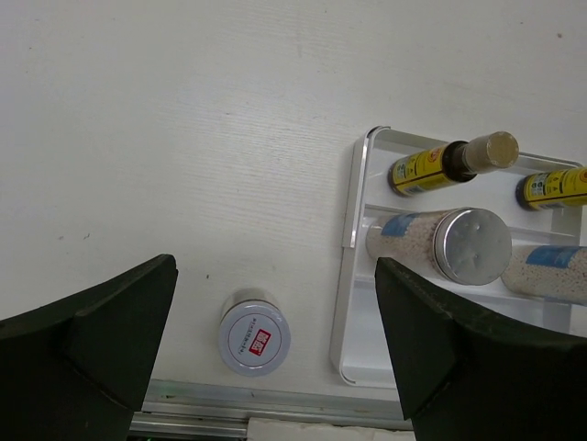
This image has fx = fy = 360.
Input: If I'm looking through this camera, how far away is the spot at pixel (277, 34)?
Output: About 409 millimeters.
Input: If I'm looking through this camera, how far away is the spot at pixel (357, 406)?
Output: About 409 millimeters.
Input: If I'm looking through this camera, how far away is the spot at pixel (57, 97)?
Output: About 374 millimeters.
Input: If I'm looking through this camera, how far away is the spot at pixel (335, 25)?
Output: About 420 millimeters.
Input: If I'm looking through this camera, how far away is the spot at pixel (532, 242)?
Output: About 439 millimeters.
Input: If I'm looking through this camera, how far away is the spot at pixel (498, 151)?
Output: About 264 millimeters.
